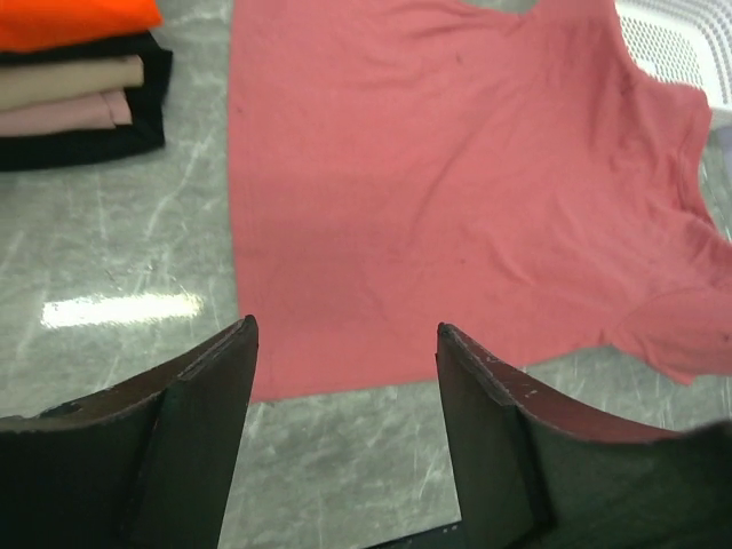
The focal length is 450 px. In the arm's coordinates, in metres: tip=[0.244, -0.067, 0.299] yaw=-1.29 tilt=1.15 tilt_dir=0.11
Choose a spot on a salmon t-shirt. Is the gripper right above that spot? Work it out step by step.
Salmon t-shirt: at (474, 168)
Going straight down, the gripper lands at: (246, 363)
Error right in the image ≈ 0.253 m
Error up in the image ≈ 0.242 m
Image right, in the arm's axes = (cos(yaw), sin(yaw)) = (cos(-1.29), sin(-1.29)) = (0.277, -0.961)
Image up, in the arm's axes = (-sin(yaw), cos(yaw)) = (0.961, 0.277)
Move = error right * image right + error up * image up = 0.253 * (0.277, -0.961) + 0.242 * (0.961, 0.277) = (0.303, -0.176) m
New position = tip + move = (0.244, -0.067) + (0.303, -0.176) = (0.547, -0.243) m
Length of the move = sqrt(0.303^2 + (-0.176)^2) = 0.350 m
Lined up (within 0.02 m)? 0.350 >= 0.02, so no
